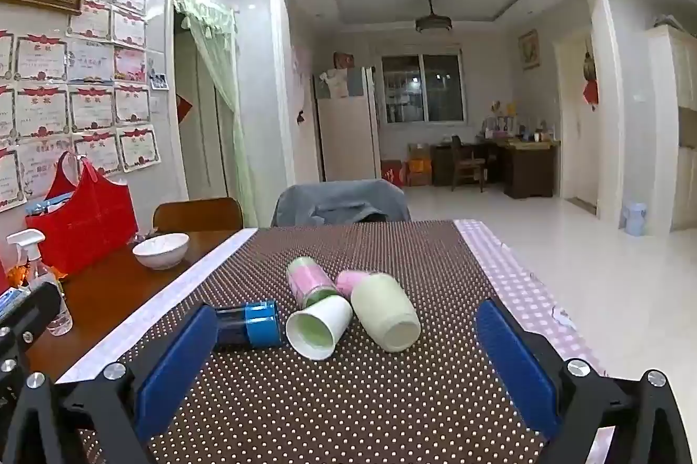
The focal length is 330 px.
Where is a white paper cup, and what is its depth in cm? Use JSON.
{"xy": [314, 331], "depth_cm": 42.1}
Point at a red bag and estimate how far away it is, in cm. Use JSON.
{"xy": [95, 221], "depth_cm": 82.0}
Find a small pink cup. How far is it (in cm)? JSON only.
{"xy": [349, 279], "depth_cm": 50.8}
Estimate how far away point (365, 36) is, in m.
4.635
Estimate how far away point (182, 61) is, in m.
2.213
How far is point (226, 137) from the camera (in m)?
2.469
